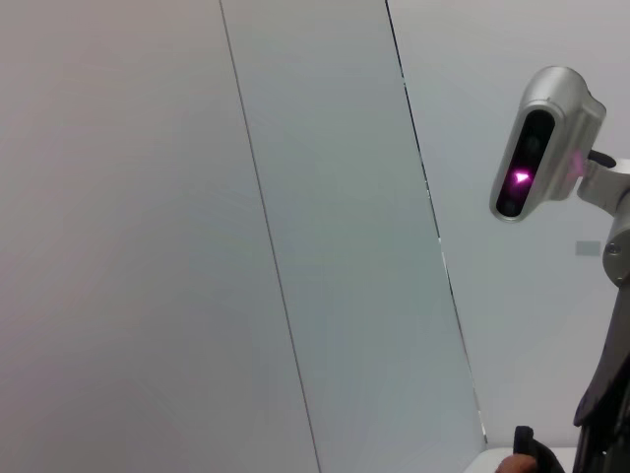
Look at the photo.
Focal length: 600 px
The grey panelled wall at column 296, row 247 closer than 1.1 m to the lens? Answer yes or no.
yes
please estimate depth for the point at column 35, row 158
0.414 m
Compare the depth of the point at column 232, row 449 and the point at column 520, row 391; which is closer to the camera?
the point at column 232, row 449
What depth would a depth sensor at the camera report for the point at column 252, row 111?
0.610 m
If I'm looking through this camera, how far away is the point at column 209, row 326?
0.512 m
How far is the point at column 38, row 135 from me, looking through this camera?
0.419 m
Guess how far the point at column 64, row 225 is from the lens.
0.421 m
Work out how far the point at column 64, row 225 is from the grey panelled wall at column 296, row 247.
0.262 m
